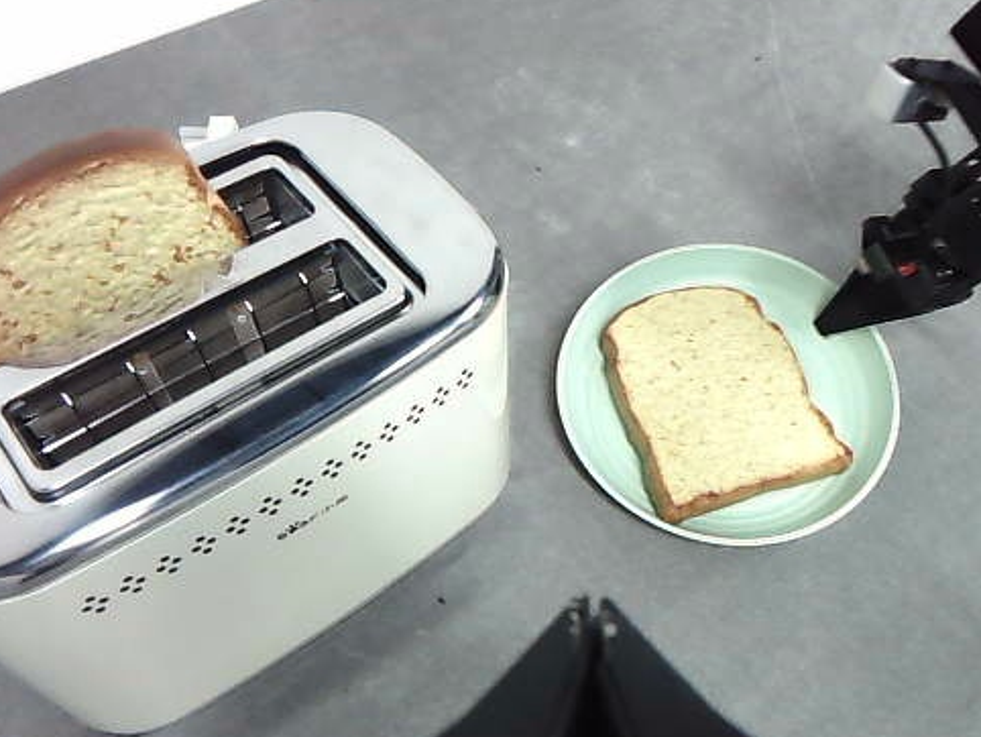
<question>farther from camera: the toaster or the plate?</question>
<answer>plate</answer>
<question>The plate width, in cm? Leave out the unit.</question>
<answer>21.2</answer>
